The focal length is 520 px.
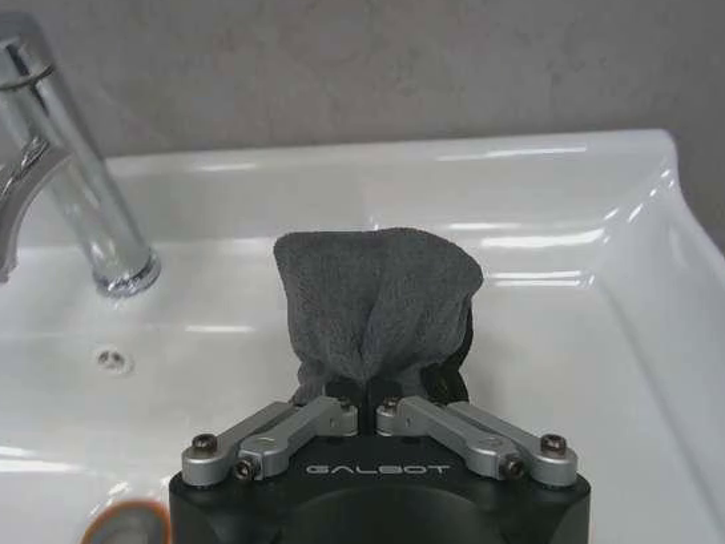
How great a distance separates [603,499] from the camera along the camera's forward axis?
26.7cm

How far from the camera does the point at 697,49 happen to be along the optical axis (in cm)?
34.0

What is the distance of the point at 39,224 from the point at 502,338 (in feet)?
1.148

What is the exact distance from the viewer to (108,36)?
0.326 meters

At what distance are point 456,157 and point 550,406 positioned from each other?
175mm

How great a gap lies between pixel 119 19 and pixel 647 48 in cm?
33.7

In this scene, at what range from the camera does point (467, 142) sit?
0.371 meters

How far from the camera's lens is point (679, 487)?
269mm

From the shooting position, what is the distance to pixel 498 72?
348 mm

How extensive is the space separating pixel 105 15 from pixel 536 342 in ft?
1.122

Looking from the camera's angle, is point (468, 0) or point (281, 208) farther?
point (281, 208)

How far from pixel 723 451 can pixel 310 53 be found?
0.323m

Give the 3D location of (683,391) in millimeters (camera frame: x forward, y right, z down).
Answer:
(293, 176, 66)

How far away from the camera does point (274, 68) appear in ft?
1.124

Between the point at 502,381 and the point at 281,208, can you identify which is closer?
the point at 502,381

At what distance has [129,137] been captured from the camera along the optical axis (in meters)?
0.376

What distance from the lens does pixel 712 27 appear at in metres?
0.331

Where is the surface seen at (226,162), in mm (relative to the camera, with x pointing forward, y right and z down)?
(371, -99, -79)

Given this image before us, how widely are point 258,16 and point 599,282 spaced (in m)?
0.285

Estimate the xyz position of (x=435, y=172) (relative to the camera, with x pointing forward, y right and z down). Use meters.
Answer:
(0.372, 0.051, -0.071)
